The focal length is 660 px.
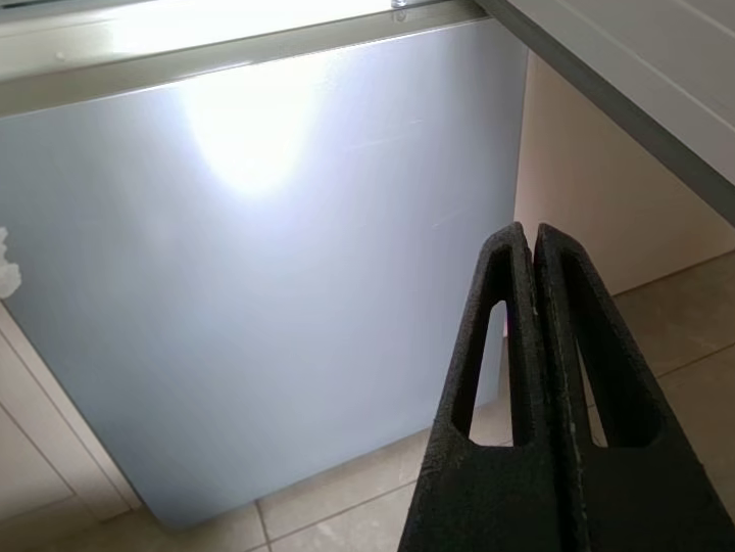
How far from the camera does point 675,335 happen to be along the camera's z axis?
1.345 m

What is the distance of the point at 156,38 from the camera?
2.255ft

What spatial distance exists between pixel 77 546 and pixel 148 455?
1.067ft

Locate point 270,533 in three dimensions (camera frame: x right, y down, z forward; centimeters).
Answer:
(-15.8, 42.9, 116.1)

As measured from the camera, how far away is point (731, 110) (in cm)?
41.2

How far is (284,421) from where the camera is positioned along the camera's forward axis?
105.7 cm

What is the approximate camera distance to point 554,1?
1.895ft

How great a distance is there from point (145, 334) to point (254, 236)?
18.2cm

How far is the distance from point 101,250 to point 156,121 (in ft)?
0.537

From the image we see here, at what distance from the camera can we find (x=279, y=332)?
92.1cm

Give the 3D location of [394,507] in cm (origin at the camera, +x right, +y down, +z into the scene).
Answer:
(4.9, 39.4, 115.1)

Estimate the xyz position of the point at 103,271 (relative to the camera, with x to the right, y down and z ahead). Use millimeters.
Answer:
(-278, -6, 768)

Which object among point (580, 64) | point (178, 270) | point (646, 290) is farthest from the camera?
point (646, 290)

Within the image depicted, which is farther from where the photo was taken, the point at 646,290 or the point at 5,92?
the point at 646,290

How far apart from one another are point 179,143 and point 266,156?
89 mm

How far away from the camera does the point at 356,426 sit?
1140mm

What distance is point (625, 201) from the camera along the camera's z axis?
1.133 metres

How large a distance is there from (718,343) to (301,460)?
882 mm

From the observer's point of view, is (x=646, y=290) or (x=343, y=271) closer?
(x=343, y=271)

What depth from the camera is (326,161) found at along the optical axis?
767 mm

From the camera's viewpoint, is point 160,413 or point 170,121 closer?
point 170,121

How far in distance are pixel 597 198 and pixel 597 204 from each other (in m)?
0.013

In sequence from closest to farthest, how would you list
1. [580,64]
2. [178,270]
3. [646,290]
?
1. [580,64]
2. [178,270]
3. [646,290]
